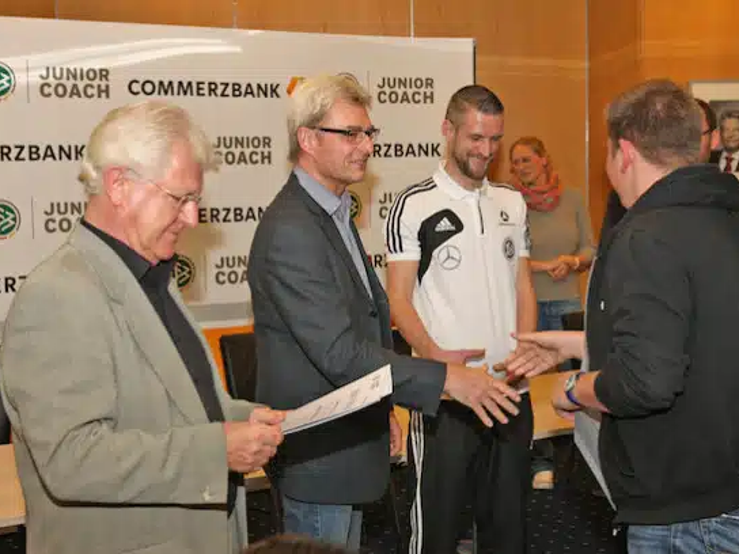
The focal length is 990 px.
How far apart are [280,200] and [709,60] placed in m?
4.70

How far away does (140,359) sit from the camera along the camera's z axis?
1.79 m

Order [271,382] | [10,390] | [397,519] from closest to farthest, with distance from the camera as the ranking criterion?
[10,390]
[271,382]
[397,519]

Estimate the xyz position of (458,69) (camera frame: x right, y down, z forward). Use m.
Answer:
(0.48, -1.13, 5.40)

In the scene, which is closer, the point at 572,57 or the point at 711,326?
the point at 711,326

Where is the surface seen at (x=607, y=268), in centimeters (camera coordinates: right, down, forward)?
(53, -2, 218)

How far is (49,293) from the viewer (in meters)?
1.69

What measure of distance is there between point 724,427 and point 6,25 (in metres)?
3.60

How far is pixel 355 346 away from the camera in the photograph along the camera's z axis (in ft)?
8.29

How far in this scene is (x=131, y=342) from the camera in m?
1.78

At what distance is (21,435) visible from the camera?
179 cm

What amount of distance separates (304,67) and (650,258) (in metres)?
3.31

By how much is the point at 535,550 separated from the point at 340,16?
340cm

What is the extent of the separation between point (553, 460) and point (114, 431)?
13.0ft

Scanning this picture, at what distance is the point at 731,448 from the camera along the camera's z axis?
212 cm

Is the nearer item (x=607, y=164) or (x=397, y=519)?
(x=607, y=164)

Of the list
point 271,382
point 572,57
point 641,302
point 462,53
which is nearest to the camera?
point 641,302

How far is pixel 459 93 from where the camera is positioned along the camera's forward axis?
364 centimetres

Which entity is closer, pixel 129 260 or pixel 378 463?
pixel 129 260

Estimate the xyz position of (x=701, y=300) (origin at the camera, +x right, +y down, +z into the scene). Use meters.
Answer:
(0.70, 0.05, 2.07)

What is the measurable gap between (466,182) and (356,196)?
166 cm

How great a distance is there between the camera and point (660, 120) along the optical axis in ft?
7.18

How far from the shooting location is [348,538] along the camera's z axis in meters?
2.70
